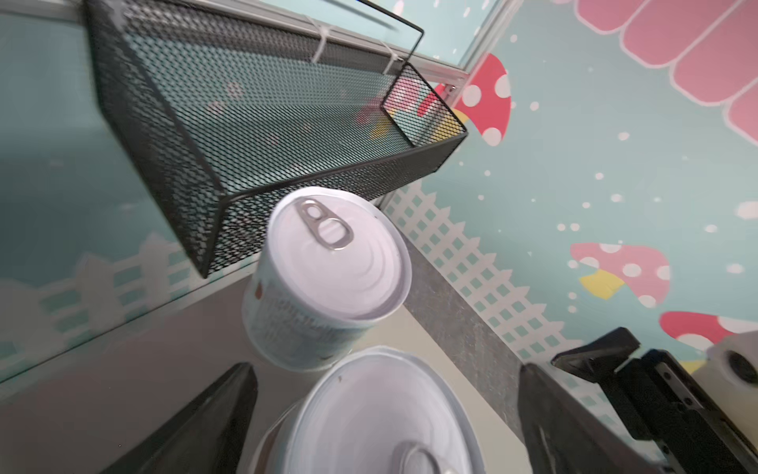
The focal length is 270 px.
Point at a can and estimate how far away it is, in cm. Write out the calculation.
Location: (330, 282)
Opposite edges: (258, 261), (398, 307)
Span in the image = sqrt((398 - 258)**2 + (307 - 261)**2) = 147 px
Real span ~ 6.5 cm
Distance from the camera = focal length * real span / span in the image = 270 * 6.5 / 147 = 11.9 cm
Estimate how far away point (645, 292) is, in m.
0.595
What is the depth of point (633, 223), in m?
0.571
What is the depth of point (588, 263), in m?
0.641
